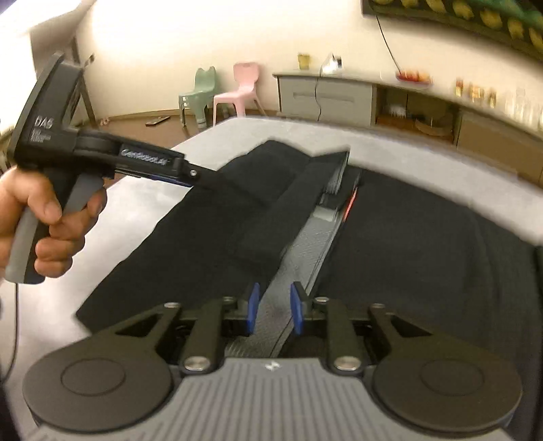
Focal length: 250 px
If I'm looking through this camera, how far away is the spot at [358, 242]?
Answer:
0.23 m
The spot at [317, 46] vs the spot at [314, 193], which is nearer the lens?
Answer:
the spot at [314, 193]
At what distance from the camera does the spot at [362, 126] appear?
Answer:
1.34 m
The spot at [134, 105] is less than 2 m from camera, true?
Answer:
nope
